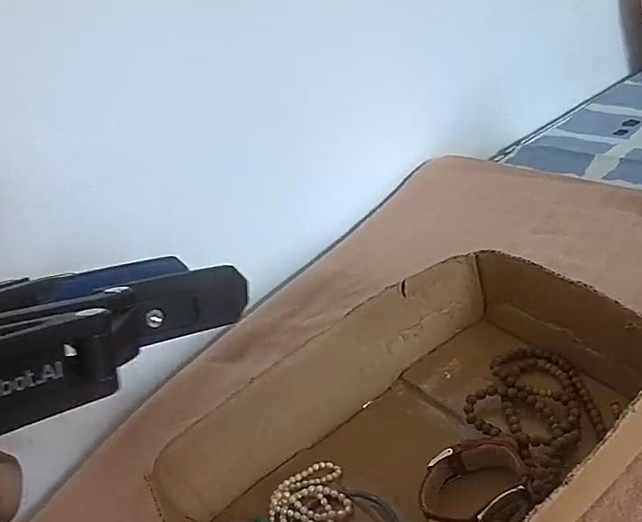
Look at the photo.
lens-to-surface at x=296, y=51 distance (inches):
20
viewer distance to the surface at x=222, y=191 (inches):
20
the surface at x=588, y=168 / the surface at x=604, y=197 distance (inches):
5
